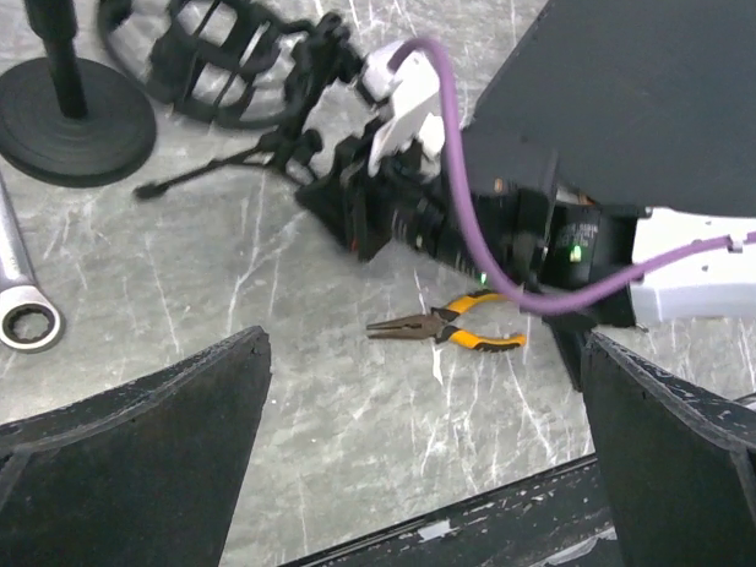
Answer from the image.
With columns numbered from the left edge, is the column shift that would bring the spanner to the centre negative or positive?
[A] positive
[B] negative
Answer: [A] positive
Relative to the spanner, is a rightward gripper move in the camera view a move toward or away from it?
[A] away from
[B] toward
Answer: [A] away from
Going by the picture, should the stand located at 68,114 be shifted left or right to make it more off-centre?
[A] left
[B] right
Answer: [A] left
